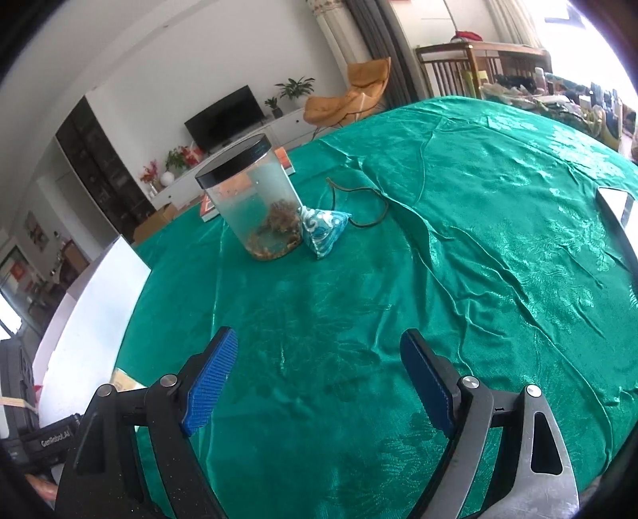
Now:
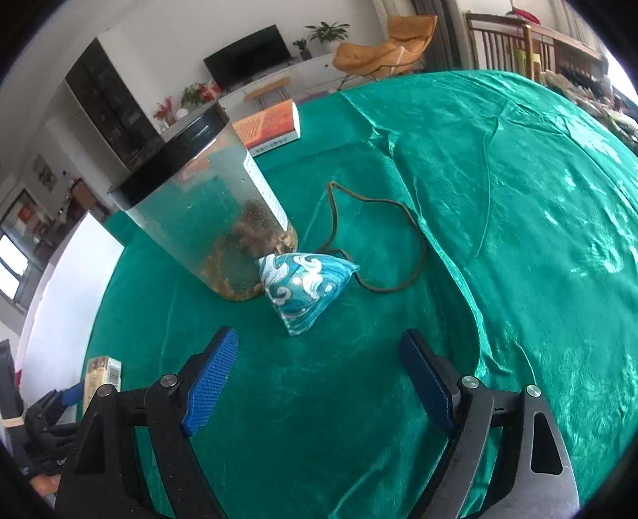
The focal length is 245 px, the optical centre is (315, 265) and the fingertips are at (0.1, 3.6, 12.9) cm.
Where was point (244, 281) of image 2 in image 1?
[278, 245]
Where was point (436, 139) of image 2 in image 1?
[389, 154]
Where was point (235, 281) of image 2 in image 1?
[272, 247]
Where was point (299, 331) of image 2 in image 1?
[323, 254]
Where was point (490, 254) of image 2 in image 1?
[427, 198]
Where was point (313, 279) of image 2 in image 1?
[328, 216]
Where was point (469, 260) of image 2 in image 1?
[414, 202]
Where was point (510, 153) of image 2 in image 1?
[440, 149]
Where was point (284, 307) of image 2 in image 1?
[313, 233]
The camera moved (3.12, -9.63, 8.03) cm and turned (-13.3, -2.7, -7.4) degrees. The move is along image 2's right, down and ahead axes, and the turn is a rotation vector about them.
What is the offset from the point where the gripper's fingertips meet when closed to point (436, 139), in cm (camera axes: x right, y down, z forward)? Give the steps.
Same point in image 1: (389, 154)
Lens distortion: too large to triangulate
Depth: about 19.8 cm
Right of the camera: about 12.0 cm
Down from the camera: about -12.4 cm
From the fingertips = (right, down, depth) - fingertips = (12.0, -12.4, 19.8) - (0.1, 3.6, 12.9) = (11.9, -16.0, 6.9) cm
Is that point where the fingertips would close? no
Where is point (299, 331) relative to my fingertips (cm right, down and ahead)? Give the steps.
Same point in image 1: (323, 254)
Lens distortion: small
Without the rotation = (323, 254) rotated by (13.3, 2.7, 7.4) degrees = (340, 197)
Disparity in y = 197 - 331 = -134 px
Pixels from centre = 197 - 265 = -68 px
Depth = (focal length * move down - pixels from centre * move ahead) / disparity = (245 * (-9.63) - (-68) * 8.03) / (-134) = (-2359.35 - (-546.04)) / (-134) = -1813.31 / (-134) = 13.5 cm
Right of the camera: about -0.9 cm
Down from the camera: about 3.8 cm
From the fingertips = (right, down, depth) - fingertips = (-0.9, 3.8, 13.5) - (0.1, 3.6, 12.9) = (-1.0, 0.2, 0.6) cm
Is that point where the fingertips would close? maybe
